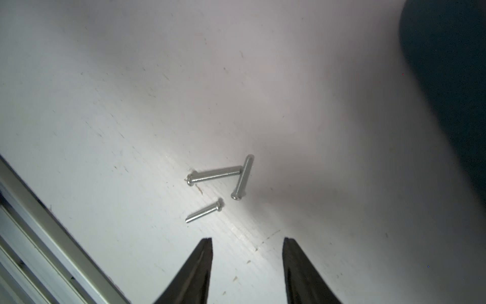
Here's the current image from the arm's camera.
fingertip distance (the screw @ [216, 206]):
2.0 inches
